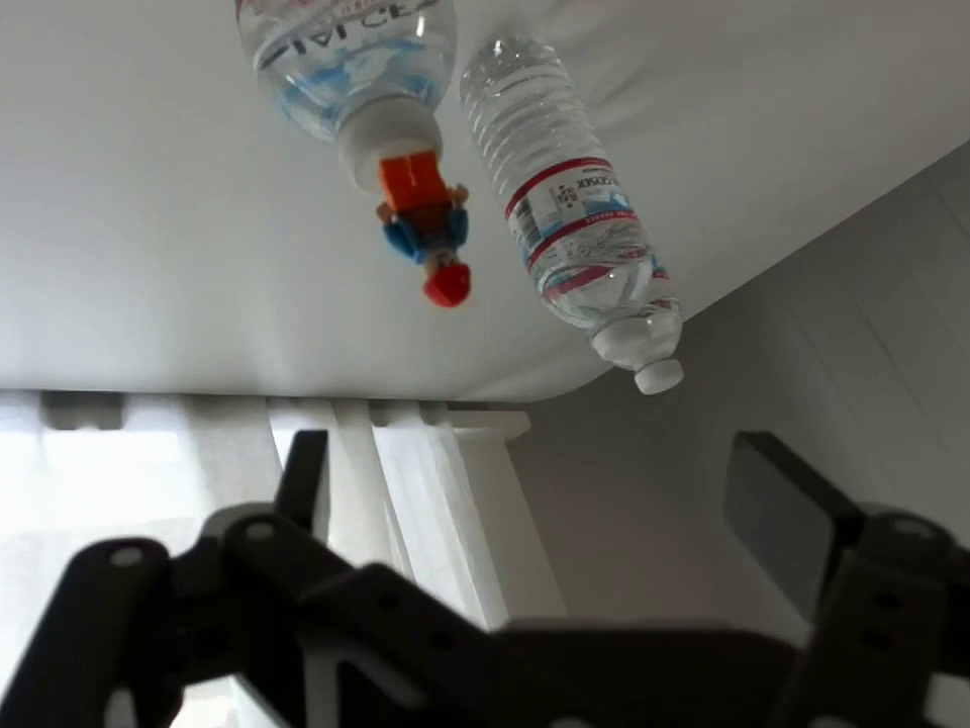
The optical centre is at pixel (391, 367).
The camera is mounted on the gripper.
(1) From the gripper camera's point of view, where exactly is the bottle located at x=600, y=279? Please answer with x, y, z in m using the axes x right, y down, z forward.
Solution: (0.105, -0.045, 0.373)
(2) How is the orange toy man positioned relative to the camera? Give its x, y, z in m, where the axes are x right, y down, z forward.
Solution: (0.007, -0.039, 0.187)
